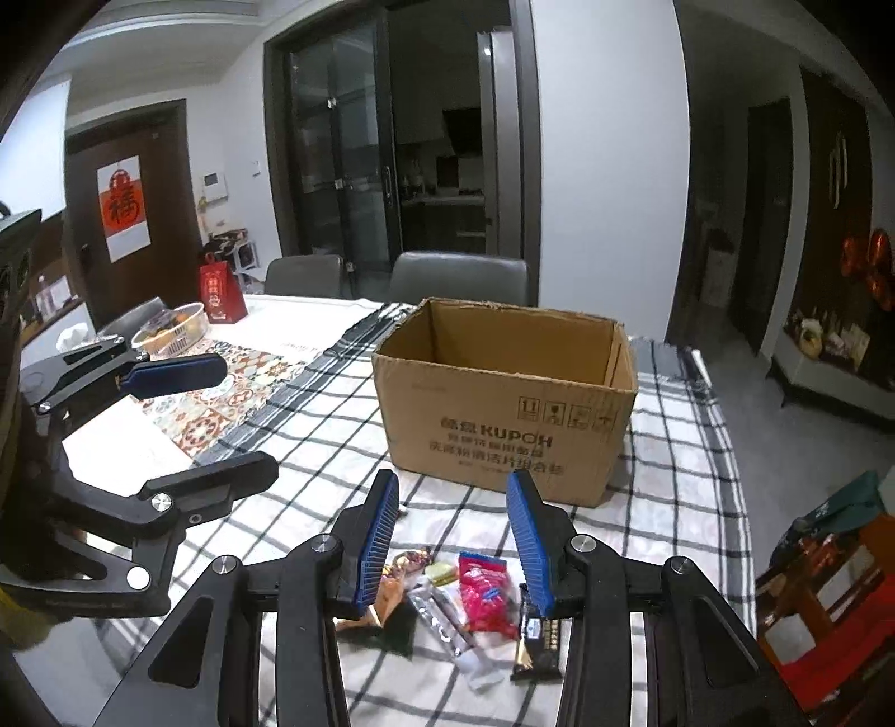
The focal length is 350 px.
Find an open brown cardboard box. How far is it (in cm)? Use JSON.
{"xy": [502, 409], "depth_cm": 28.8}
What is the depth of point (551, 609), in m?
0.066
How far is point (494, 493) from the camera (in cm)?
36.0
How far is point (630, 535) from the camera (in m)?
0.295
